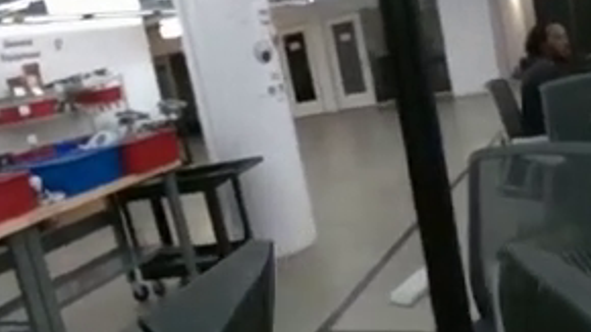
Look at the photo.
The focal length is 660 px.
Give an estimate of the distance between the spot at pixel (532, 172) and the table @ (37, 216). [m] It comes to 2.46m.
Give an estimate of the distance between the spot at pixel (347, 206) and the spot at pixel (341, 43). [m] It comes to 1.37m.
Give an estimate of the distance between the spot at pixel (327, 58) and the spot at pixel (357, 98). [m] It comes to 0.42m.
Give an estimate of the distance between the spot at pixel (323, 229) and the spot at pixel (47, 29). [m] It comes to 2.86m.
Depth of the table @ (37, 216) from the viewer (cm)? It's roughly 340cm from the lens.
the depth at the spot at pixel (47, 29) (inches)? Maybe 222in.
